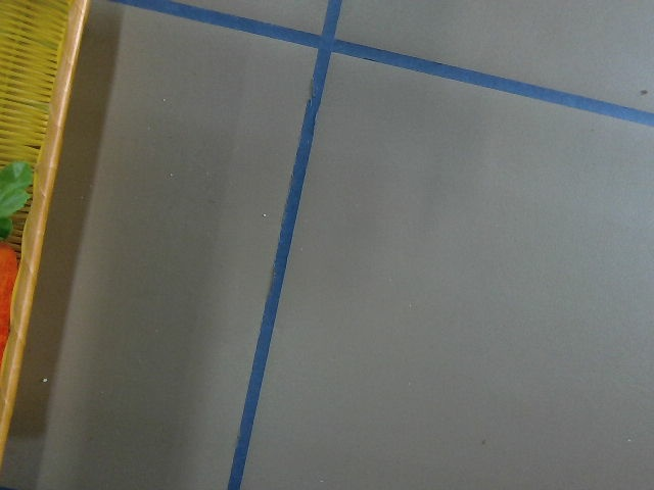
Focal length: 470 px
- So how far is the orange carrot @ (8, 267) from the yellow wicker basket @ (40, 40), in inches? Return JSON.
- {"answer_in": 6.6}
